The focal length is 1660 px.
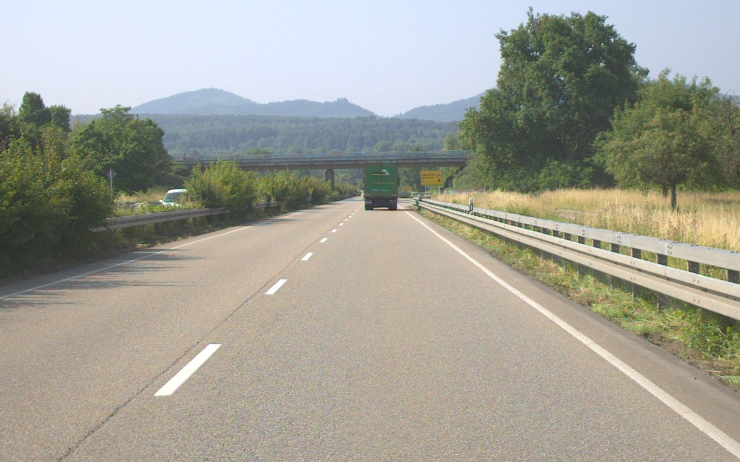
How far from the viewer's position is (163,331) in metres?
17.4

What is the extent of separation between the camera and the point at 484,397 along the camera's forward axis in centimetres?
1224

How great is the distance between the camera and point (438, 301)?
2237 centimetres

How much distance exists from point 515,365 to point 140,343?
386 centimetres

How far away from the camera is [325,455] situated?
9472mm

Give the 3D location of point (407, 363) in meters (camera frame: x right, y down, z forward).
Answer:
(0.32, 1.15, 14.40)

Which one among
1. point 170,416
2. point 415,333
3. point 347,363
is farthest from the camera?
point 415,333

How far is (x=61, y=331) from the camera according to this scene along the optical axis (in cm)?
1737

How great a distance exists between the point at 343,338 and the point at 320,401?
498 cm

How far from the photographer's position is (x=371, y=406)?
11.7 metres

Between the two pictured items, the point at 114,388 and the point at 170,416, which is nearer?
the point at 170,416

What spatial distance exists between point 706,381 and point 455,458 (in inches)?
176

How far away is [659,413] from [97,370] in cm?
486

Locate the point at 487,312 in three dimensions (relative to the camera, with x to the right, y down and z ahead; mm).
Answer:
(1445, 996, 20402)

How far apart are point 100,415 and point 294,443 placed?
166cm

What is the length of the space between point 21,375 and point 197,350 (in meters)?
2.43

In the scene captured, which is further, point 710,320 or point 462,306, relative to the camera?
point 462,306

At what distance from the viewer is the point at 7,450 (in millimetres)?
9569

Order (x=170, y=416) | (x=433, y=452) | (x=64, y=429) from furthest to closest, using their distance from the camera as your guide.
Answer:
(x=170, y=416), (x=64, y=429), (x=433, y=452)

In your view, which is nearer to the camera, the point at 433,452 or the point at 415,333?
the point at 433,452

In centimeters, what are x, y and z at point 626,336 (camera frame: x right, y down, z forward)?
(268, 110, 1727)

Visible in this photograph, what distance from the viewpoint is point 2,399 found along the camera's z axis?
11.9 m

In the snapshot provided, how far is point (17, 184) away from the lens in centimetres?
2998
